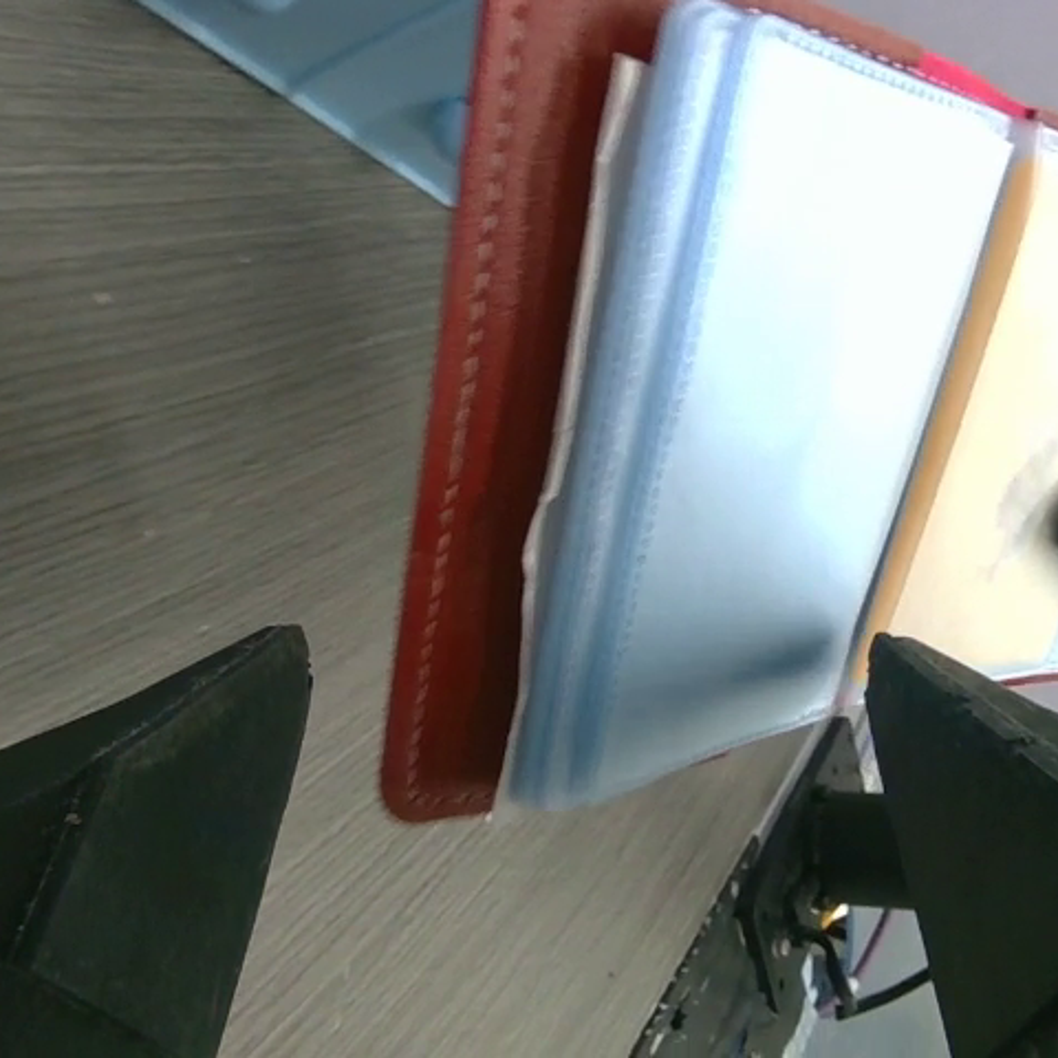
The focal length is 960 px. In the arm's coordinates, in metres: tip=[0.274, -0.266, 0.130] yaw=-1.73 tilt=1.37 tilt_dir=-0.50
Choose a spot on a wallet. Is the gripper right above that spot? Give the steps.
Wallet: pixel (792, 397)
Going straight down, the gripper lands at: (581, 648)
Gap right in the picture ≈ -0.022 m (measured in the arm's xy plane; from this camera angle, the point appears right of the landing spot)
Gap up in the picture ≈ 0.023 m
Picture right, in the arm's axes = (cos(yaw), sin(yaw)) = (cos(-1.73), sin(-1.73)) = (-0.159, -0.987)
Picture up, in the arm's axes = (-sin(yaw), cos(yaw)) = (0.987, -0.159)
Move = gap right × picture right + gap up × picture up = -0.022 × (-0.159, -0.987) + 0.023 × (0.987, -0.159) = (0.026, 0.018) m
Target = tip + move = (0.274, -0.266) + (0.026, 0.018) = (0.300, -0.248) m
Length of the move = √(0.026² + 0.018²) = 0.032 m
Lined up (within 0.02 m)? 0.032 ≥ 0.02, so no
